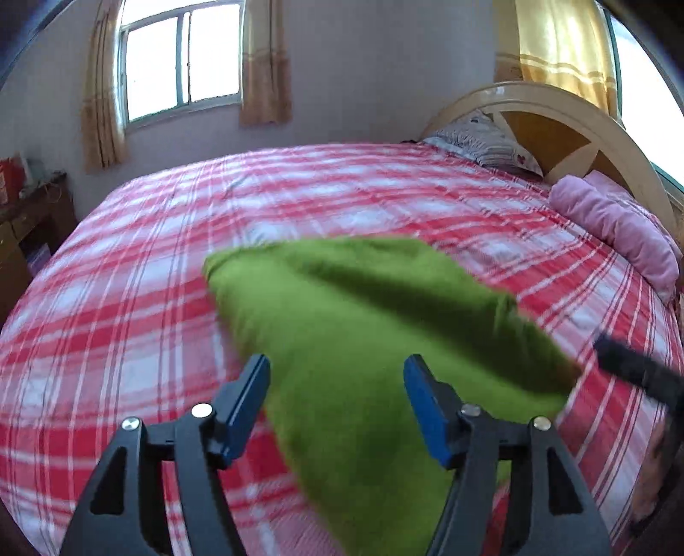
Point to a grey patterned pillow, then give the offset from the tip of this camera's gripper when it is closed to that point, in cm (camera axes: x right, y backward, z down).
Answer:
(483, 141), offset (67.0, -76.3, -70.0)

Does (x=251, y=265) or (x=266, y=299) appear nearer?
(x=266, y=299)

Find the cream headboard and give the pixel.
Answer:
(568, 124)

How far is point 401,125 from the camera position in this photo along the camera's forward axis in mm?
1916

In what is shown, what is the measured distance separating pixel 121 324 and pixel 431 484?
0.317 metres

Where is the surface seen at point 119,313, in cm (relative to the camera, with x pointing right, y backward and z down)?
(-25.6, -23.2, 2.8)

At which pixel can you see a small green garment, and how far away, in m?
(364, 334), 0.165 m

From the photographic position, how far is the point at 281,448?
12.4 cm

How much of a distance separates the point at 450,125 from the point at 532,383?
1518 millimetres

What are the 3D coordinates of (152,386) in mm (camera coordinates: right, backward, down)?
(-151, -167, 80)

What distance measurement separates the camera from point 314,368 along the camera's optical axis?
14.6cm

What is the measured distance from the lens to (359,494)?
9.8 cm

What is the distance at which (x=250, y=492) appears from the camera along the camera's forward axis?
0.385 feet

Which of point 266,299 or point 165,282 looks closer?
point 266,299

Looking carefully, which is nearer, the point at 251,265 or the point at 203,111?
the point at 251,265

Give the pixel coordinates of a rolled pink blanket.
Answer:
[619,226]

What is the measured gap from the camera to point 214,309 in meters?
0.242

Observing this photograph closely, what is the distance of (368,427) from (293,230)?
1.021 feet

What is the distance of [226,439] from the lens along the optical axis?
0.063m

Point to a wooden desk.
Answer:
(25,226)

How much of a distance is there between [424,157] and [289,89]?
120.3 cm

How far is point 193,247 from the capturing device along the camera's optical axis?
34.3 cm
